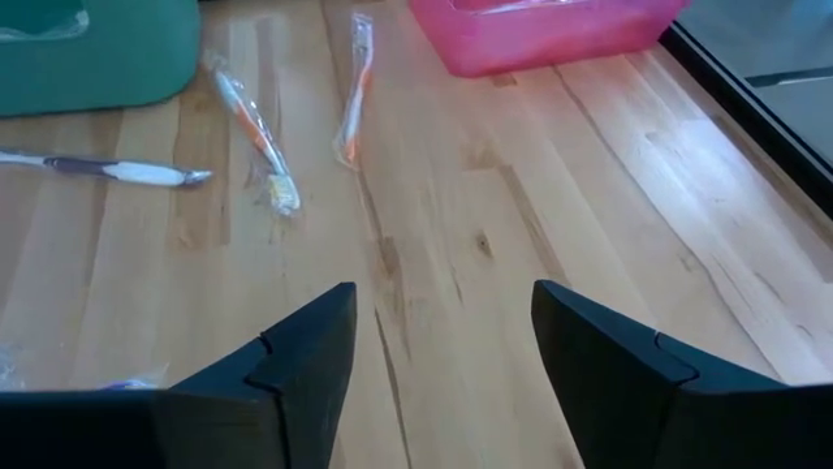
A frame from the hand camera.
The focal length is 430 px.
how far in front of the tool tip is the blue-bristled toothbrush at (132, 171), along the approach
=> 0.213 meters
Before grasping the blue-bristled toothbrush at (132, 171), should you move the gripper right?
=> No
